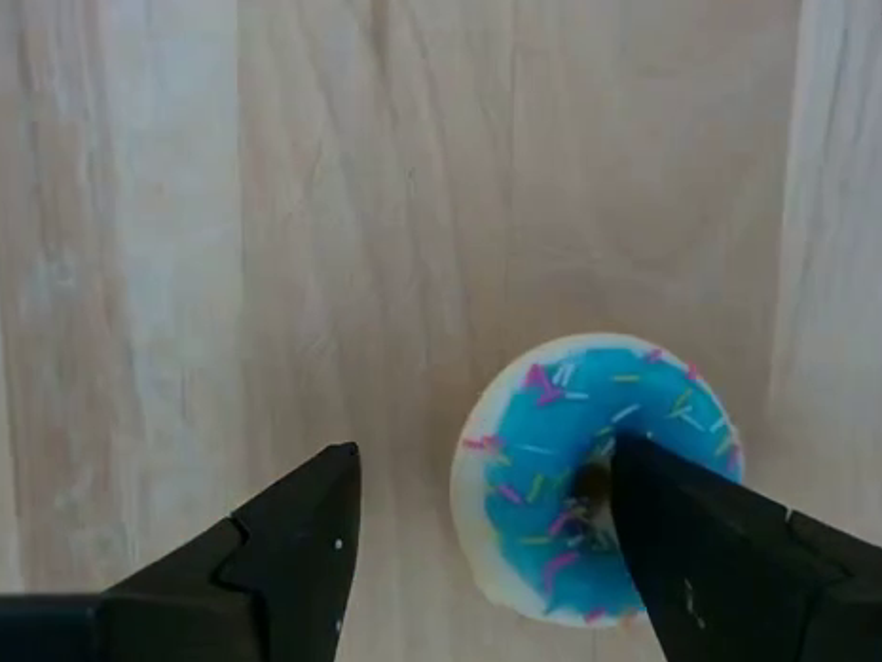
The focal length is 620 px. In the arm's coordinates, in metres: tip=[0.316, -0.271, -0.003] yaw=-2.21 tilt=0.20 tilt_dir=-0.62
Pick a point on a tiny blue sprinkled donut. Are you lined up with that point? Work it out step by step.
Tiny blue sprinkled donut: at (594, 480)
Spot straight below the gripper: (481, 454)
Error right in the image ≈ 0.020 m
Error up in the image ≈ -0.003 m
Image right, in the arm's axes = (cos(yaw), sin(yaw)) = (cos(-2.21), sin(-2.21)) = (-0.597, -0.803)
Image up, in the arm's axes = (-sin(yaw), cos(yaw)) = (0.803, -0.597)
Move = error right * image right + error up * image up = 0.020 * (-0.597, -0.803) + (-0.003) * (0.803, -0.597) = (-0.014, -0.014) m
New position = tip + move = (0.316, -0.271) + (-0.014, -0.014) = (0.302, -0.285) m
Length of the move = sqrt((-0.014)^2 + (-0.014)^2) = 0.01980 m
Lined up (within 0.02 m)? 0.01980 < 0.02, so yes
